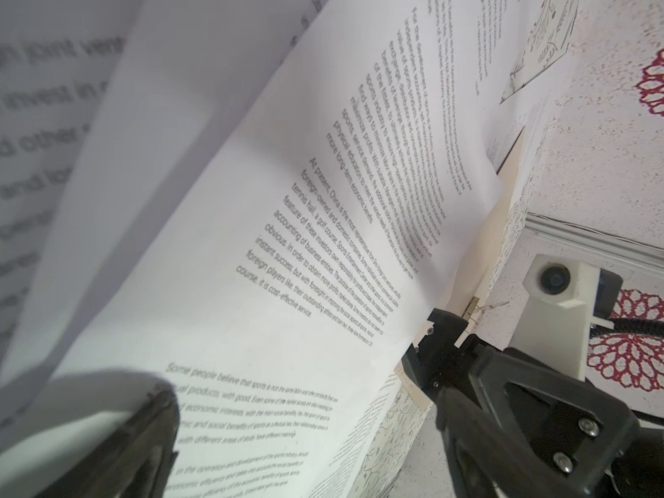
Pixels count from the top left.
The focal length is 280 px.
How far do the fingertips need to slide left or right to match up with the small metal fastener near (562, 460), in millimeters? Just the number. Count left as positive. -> -124
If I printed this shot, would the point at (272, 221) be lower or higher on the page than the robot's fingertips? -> higher
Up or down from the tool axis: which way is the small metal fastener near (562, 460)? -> down
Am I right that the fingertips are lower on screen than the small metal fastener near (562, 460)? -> no
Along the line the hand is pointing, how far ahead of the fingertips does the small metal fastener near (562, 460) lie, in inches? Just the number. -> 0.6
